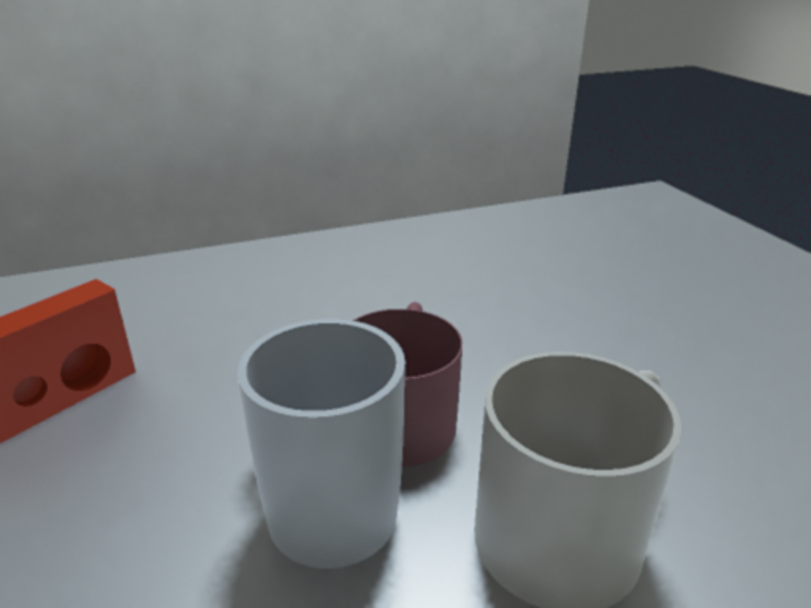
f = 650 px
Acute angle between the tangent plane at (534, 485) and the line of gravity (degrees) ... 0 deg
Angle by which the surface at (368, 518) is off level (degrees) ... 87 deg
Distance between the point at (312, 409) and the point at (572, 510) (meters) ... 0.150m
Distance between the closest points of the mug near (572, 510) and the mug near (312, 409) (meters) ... 0.038m
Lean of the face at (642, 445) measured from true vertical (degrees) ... 0 deg
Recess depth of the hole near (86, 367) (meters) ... 0.018m
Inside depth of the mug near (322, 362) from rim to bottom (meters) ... 0.091m
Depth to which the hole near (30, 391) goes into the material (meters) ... 0.007m
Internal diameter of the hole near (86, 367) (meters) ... 0.034m
